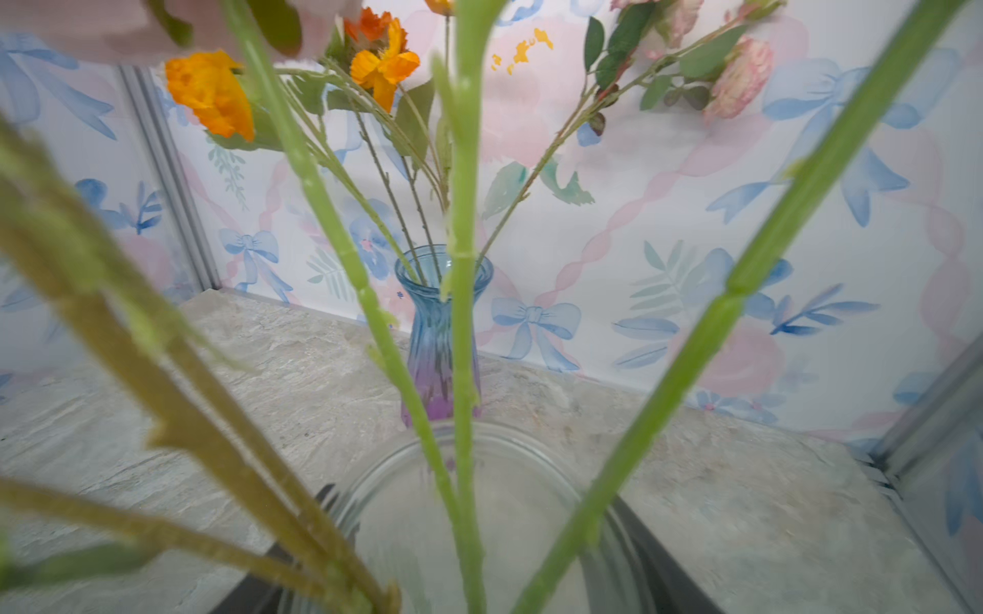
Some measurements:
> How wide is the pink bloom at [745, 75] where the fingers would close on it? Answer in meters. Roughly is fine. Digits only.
0.04
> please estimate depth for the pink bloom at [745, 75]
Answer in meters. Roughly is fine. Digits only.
0.31
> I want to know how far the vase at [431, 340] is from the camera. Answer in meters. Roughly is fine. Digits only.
0.38
